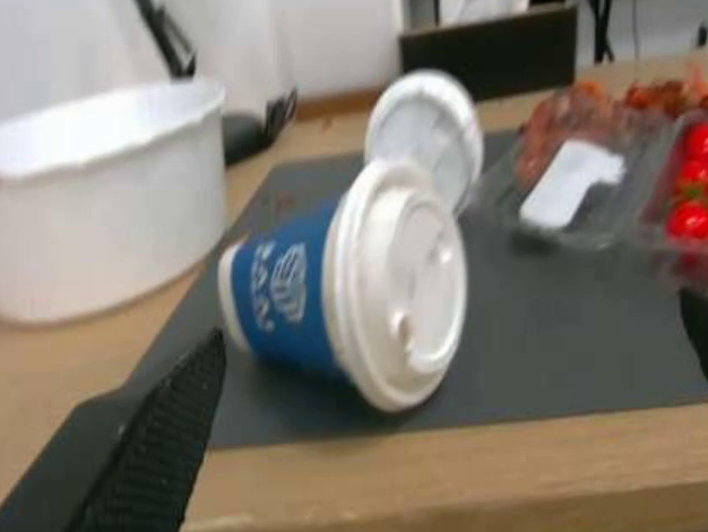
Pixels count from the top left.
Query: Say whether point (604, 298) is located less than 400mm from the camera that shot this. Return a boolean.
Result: true
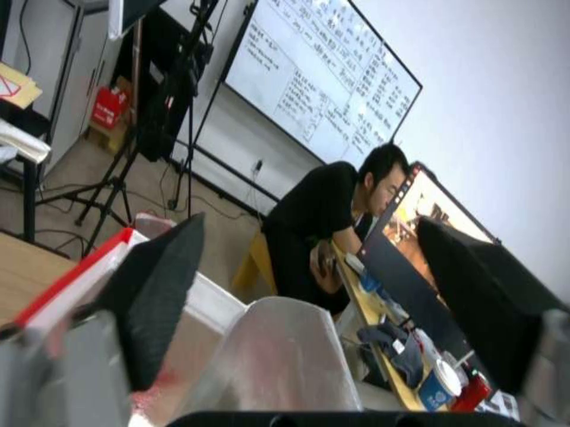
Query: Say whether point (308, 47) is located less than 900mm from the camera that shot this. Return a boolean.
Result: false
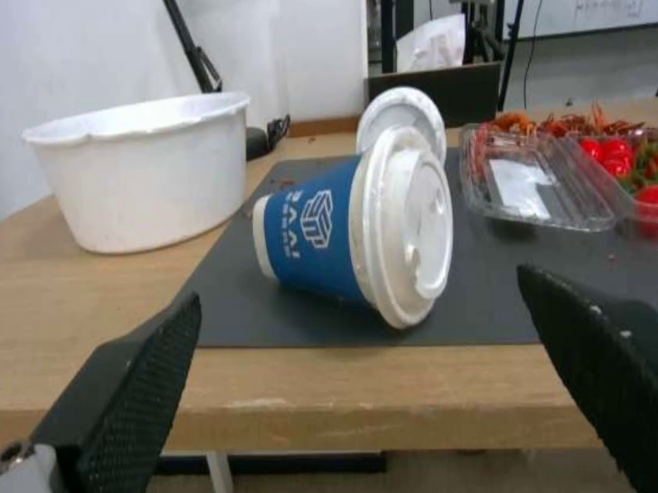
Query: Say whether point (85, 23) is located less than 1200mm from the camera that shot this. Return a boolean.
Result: true
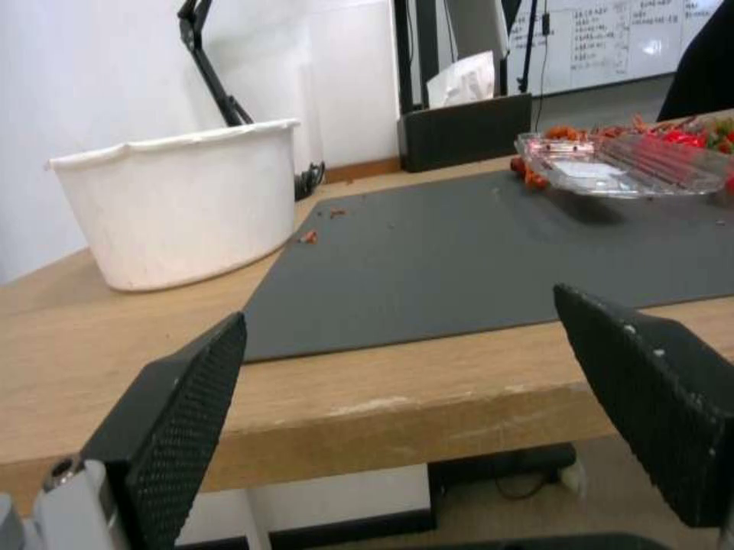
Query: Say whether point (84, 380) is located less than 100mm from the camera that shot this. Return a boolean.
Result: false
